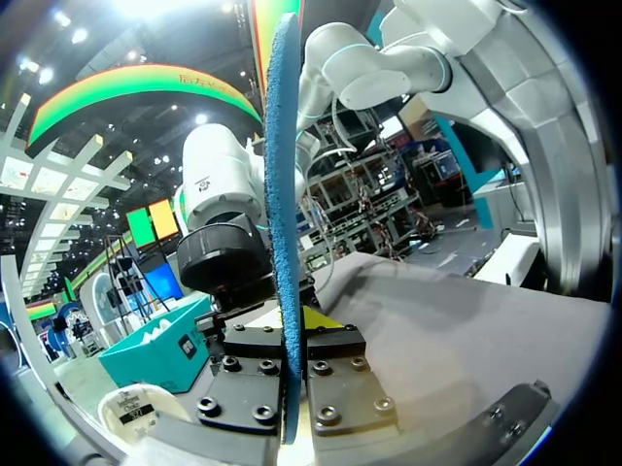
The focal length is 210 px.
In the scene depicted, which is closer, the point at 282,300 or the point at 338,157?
the point at 282,300

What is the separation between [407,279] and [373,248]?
217.2 cm

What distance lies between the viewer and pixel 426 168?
13.619 feet

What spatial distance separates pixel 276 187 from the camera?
64 mm

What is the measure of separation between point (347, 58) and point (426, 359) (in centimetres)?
46.8

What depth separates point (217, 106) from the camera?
412.5cm

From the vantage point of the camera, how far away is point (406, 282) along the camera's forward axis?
1.379 feet

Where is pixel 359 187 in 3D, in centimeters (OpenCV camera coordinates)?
(67.0, -53.7, 238.8)

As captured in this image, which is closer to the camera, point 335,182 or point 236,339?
point 236,339

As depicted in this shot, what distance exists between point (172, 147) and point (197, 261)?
601.9 cm

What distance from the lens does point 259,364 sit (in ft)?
0.216

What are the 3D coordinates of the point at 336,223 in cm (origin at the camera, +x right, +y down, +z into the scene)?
(39.7, -10.2, 245.0)

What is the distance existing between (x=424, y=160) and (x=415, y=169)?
332mm

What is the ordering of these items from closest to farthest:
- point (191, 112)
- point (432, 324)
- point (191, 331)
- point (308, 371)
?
point (308, 371) → point (432, 324) → point (191, 331) → point (191, 112)

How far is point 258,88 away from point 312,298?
5585 millimetres

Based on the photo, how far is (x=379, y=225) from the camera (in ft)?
8.008

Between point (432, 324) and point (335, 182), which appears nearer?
point (432, 324)

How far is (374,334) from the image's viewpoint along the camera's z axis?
30.4cm

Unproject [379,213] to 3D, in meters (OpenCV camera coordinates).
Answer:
(0.954, -0.241, 2.462)

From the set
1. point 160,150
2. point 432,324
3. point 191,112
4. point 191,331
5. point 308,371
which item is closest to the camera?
point 308,371

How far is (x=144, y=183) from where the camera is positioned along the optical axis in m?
4.695

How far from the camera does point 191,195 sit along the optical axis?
210 millimetres

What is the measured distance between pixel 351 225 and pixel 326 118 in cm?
138.0
